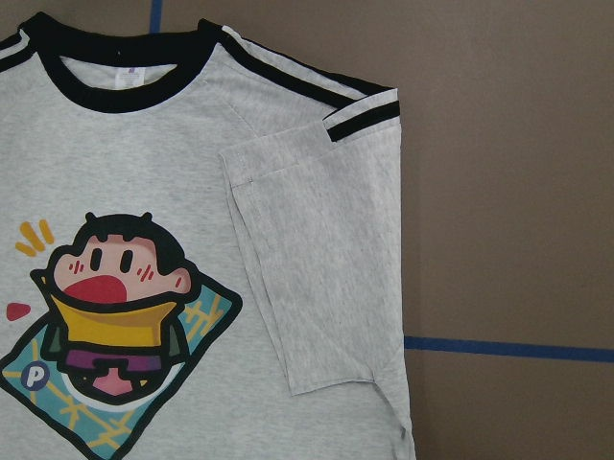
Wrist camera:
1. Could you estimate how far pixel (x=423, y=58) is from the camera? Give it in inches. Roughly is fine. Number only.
15
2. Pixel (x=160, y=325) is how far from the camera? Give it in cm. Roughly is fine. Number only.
37
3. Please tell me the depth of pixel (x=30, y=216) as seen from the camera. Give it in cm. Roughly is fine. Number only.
39
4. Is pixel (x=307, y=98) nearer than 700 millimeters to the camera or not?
yes
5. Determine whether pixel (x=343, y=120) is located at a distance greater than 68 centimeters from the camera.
no
